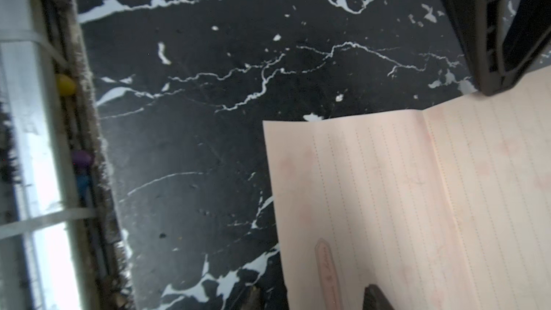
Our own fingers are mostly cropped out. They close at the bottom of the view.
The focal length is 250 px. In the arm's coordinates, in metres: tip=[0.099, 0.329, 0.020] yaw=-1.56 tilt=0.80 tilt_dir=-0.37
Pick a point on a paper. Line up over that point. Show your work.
Paper: pixel (504, 220)
Spot straight below the gripper: (304, 290)
Offset right in the image ≈ 0.106 m
Offset up in the image ≈ 0.029 m
Image right, in the arm's axes = (cos(yaw), sin(yaw)) = (cos(-1.56), sin(-1.56)) = (0.011, -1.000)
Image up, in the arm's axes = (-sin(yaw), cos(yaw)) = (1.000, 0.011)
Move = offset right · image right + offset up · image up = 0.106 · (0.011, -1.000) + 0.029 · (1.000, 0.011) = (0.030, -0.106) m
Target = tip + move = (0.099, 0.329) + (0.030, -0.106) = (0.129, 0.223) m
Distance to move = √(0.030² + (-0.106)²) = 0.110 m
Lined up before moving (within 0.02 m)? 0.110 ≥ 0.02, so no
